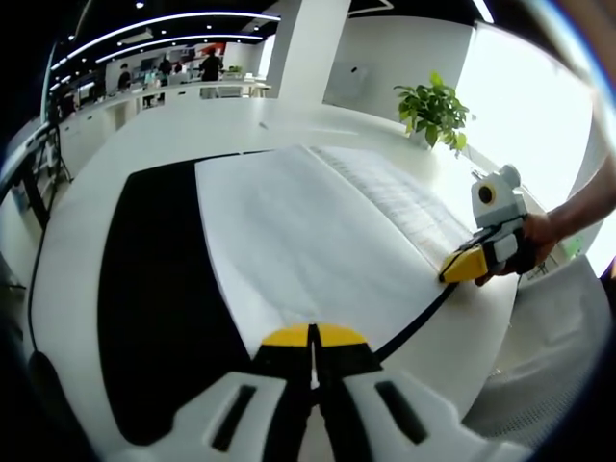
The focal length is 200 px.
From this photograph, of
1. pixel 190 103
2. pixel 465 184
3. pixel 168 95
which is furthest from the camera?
pixel 168 95

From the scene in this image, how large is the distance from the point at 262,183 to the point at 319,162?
103 mm

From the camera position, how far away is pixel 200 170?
23.2cm

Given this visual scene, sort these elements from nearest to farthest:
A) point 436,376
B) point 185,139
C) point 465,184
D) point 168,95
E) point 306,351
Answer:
1. point 306,351
2. point 436,376
3. point 185,139
4. point 465,184
5. point 168,95

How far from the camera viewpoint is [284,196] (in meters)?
0.219

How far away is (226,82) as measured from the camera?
1.975 metres

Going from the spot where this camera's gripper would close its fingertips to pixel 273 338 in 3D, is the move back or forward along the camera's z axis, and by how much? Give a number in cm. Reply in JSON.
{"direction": "back", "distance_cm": 2.9}

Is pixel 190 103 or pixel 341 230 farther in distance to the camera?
pixel 190 103

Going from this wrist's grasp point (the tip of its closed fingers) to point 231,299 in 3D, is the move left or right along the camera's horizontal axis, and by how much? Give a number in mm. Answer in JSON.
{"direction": "left", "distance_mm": 57}

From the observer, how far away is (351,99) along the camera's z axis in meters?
2.719

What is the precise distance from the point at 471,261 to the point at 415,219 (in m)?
0.104

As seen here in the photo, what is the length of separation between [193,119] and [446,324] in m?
0.653

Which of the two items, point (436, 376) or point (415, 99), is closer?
point (436, 376)

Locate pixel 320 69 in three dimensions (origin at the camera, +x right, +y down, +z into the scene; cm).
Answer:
(12.6, -228.2, 220.1)

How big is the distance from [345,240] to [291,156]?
176 mm

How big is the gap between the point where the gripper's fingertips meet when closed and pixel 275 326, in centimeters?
2.6

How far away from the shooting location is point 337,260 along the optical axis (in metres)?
0.166

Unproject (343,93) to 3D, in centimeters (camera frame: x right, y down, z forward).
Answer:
(53.2, -228.4, 278.8)

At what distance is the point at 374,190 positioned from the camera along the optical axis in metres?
0.263

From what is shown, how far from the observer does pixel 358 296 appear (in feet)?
0.472

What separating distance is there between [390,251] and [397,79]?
118.69 inches

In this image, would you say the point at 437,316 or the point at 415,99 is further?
the point at 415,99

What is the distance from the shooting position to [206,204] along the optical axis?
18.8 centimetres

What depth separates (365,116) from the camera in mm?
996

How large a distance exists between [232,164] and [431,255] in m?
0.276

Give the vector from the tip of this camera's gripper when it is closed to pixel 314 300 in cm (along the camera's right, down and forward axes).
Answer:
(-0.1, -1.0, 2.0)

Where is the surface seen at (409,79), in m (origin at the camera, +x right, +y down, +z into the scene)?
(1.312, -2.022, 1.898)
